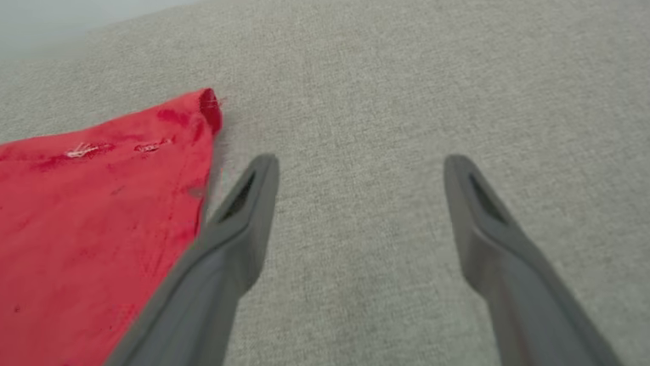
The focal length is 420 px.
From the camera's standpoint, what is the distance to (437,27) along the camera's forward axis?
9.73 inches

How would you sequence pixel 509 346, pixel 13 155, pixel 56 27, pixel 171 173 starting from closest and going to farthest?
pixel 509 346 → pixel 171 173 → pixel 13 155 → pixel 56 27

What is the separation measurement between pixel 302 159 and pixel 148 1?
0.453m

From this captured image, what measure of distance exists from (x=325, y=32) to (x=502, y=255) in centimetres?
22.4

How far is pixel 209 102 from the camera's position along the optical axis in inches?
8.84

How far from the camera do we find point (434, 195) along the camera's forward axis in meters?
0.178

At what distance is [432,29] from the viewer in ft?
0.809

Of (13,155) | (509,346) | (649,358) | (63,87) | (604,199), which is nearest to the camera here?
(509,346)

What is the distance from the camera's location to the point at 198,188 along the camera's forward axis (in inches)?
7.88

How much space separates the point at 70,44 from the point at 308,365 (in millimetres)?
353

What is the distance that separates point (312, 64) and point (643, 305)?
0.198 metres

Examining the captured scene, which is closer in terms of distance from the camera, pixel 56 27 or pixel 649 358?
pixel 649 358

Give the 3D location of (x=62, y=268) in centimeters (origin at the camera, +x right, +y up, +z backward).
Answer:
(-11.6, -3.7, -19.4)

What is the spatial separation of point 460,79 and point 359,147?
2.73 inches

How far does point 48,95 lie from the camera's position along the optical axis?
299mm

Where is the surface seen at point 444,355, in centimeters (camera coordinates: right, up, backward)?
(4.1, -5.9, -14.5)

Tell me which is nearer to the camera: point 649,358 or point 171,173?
point 649,358

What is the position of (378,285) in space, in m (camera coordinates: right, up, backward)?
(0.021, -0.039, -0.162)

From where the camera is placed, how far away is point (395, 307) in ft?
0.514

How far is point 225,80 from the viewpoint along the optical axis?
257 millimetres

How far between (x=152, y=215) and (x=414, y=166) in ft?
0.400

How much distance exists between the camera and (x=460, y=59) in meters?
0.225

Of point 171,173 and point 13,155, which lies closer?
point 171,173
